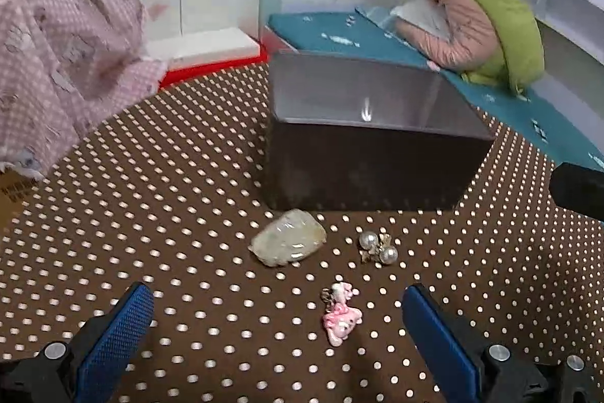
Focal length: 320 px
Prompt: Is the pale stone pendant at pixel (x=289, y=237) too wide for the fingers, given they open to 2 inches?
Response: No.

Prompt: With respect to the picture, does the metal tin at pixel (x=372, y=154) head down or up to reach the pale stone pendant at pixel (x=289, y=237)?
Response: Down.

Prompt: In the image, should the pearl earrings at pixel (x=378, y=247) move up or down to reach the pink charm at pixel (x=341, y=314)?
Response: Down.

